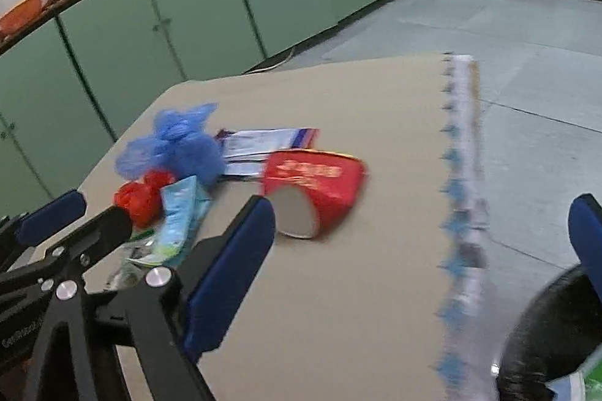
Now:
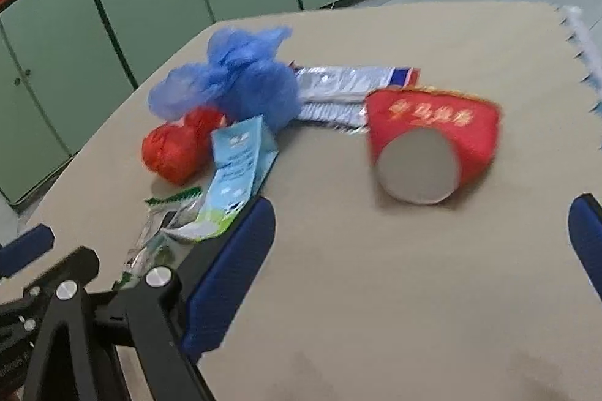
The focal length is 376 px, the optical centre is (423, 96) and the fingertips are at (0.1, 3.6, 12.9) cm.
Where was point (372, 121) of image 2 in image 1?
[265, 178]
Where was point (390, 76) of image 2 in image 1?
[294, 136]
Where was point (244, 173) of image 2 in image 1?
[183, 218]
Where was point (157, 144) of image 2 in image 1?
[124, 198]
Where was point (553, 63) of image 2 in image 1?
[424, 115]
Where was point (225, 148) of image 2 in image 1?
[171, 200]
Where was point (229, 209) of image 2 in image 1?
[173, 244]
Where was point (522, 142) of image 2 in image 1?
[383, 186]
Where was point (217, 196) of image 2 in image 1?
[166, 235]
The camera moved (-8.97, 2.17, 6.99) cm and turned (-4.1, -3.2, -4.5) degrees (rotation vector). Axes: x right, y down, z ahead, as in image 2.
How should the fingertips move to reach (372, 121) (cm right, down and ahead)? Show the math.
Match in image 1: (265, 178)
Lens distortion: too large to triangulate
Depth ~ 23.1 cm
Right of the camera = (x - centre x) * depth / focal length = (372 - 423) * 23.1 / 376 = -3.1 cm
Down from the camera = (y - centre y) * depth / focal length = (121 - 96) * 23.1 / 376 = 1.5 cm
Offset = (right, down, depth) - fingertips = (-3.1, 1.5, 23.1) - (0.1, 3.6, 12.9) = (-3.2, -2.1, 10.2) cm
If I closed now, would that point be between the fingertips? no
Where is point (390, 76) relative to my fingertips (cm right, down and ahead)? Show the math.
Match in image 1: (294, 136)
Lens distortion: too large to triangulate
Depth ~ 31.8 cm
Right of the camera = (x - centre x) * depth / focal length = (390 - 423) * 31.8 / 376 = -2.8 cm
Down from the camera = (y - centre y) * depth / focal length = (76 - 96) * 31.8 / 376 = -1.7 cm
Offset = (right, down, depth) - fingertips = (-2.8, -1.7, 31.8) - (0.1, 3.6, 12.9) = (-2.9, -5.3, 18.9) cm
If I closed now, would that point be between the fingertips? no
